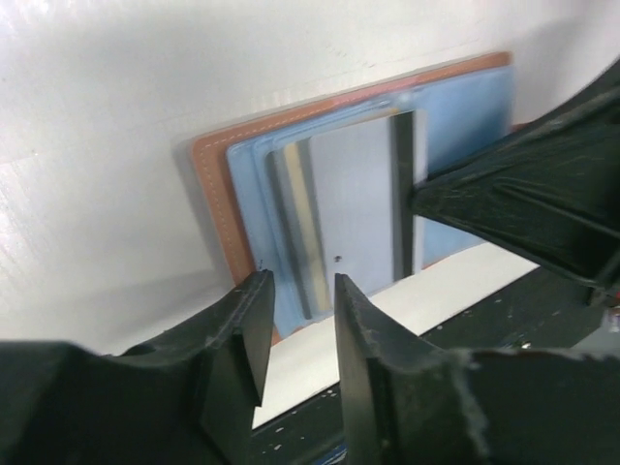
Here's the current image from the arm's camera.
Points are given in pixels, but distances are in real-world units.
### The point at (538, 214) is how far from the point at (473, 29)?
3.4 inches

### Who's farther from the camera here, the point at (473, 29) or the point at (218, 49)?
the point at (473, 29)

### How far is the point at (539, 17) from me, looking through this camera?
7.2 inches

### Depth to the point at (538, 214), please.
6.2 inches

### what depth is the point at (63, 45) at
4.1 inches

